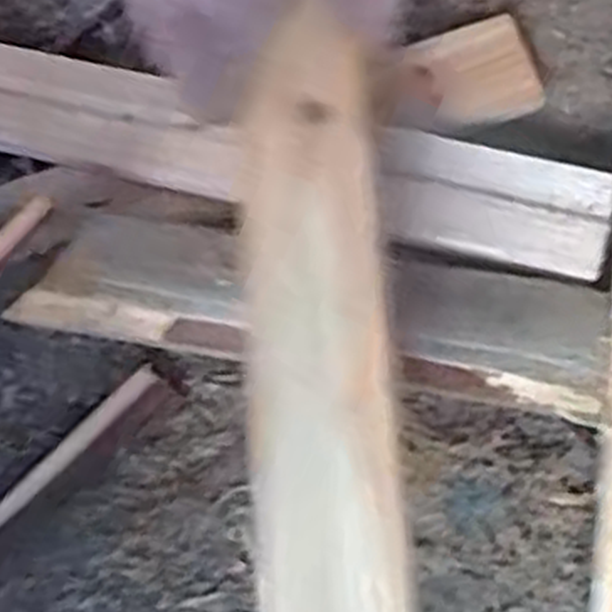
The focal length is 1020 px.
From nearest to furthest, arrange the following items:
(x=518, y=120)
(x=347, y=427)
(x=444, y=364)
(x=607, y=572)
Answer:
(x=347, y=427), (x=607, y=572), (x=444, y=364), (x=518, y=120)

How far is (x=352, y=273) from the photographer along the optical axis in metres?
0.376

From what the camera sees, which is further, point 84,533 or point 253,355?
point 84,533

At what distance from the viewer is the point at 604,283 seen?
0.452 metres

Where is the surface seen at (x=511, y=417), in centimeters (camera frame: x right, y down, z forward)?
(9.6, 5.2, 47.1)

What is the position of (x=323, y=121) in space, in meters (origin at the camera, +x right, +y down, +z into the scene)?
(0.007, -0.072, 0.400)

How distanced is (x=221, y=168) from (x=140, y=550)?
0.186 metres

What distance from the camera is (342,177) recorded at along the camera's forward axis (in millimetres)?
390

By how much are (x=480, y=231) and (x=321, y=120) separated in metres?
0.107

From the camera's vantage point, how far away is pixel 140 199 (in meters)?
0.501

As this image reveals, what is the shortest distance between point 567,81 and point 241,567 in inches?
11.64

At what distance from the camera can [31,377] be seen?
493 millimetres

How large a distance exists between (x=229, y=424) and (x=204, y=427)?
0.039ft

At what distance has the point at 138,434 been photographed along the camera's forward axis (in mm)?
478

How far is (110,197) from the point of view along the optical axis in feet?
1.638

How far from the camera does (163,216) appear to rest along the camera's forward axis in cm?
50.6

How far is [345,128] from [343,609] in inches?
7.08

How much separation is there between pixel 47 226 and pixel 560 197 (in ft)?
0.750

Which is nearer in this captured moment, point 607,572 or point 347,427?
point 347,427

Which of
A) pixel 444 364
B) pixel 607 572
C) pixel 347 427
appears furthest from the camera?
pixel 444 364

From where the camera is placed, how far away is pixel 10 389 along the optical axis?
492 mm

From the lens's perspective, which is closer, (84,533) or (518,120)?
(84,533)

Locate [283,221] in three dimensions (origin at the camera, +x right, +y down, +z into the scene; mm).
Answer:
(-9, -32, 390)
